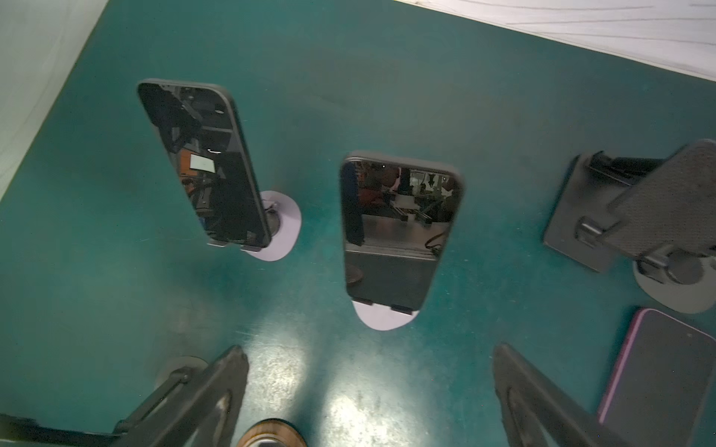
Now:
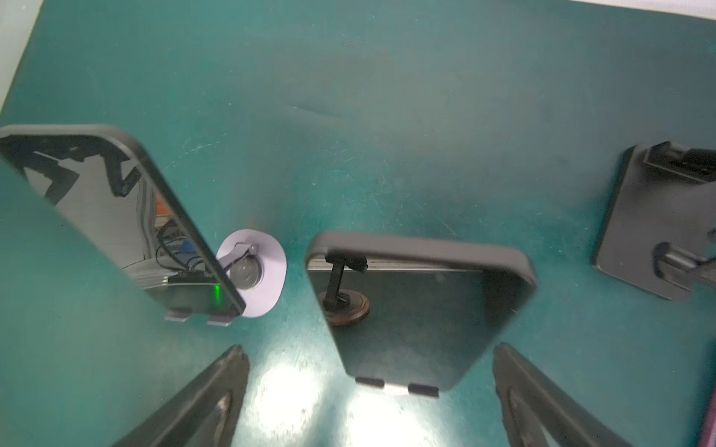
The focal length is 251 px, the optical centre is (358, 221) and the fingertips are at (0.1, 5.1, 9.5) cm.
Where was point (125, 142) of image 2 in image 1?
[226, 95]
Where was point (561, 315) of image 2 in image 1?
[515, 278]
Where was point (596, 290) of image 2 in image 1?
[543, 261]
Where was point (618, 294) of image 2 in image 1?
[559, 265]
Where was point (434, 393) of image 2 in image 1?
[409, 312]
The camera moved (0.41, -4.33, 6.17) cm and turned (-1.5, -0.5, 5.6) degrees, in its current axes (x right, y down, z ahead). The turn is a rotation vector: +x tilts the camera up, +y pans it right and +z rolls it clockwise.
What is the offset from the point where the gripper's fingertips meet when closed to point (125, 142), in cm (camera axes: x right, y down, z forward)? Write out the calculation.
In image 1: (226, 95)
Lens distortion: small
With the camera's turn undone = (226, 95) rotated by (1.5, 0.5, -5.6) degrees = (215, 101)
Disparity in x = 215 − 125 = 90 px
Pixels from centre = 215 − 358 = -143 px
Depth = (focal length × move right − pixels from centre × move ahead) ÷ disparity = (251 × 0.41 − (-143) × 6.17) ÷ 90 = (102.91 − (-882.31)) ÷ 90 = 985.22 ÷ 90 = 10.9 cm
Right of the camera ≈ -10.2 cm
Down from the camera ≈ -3.2 cm
Offset = (right, down, depth) − fingertips = (-10.2, -3.2, 10.9) − (0.1, 5.1, 9.5) = (-10.3, -8.3, 1.4) cm
Between the fingers? no
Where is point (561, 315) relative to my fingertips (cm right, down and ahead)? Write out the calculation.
In image 1: (515, 278)
Lens distortion: small
With the camera's turn undone = (515, 278) rotated by (1.5, 0.5, -5.6) degrees = (522, 256)
Disparity in y = 256 − 315 = -59 px
Pixels from centre = 256 − 221 = 35 px
Depth = (focal length × move down − pixels from centre × move ahead) ÷ disparity = (251 × (-4.33) − 35 × 6.17) ÷ (-59) = (-1086.83 − 215.95) ÷ (-59) = -1302.78 ÷ (-59) = 22.1 cm
Right of the camera ≈ 17.9 cm
Down from the camera ≈ 7.8 cm
Offset = (right, down, depth) − fingertips = (17.9, 7.8, 22.1) − (0.1, 5.1, 9.5) = (17.8, 2.7, 12.6) cm
Between the fingers? no
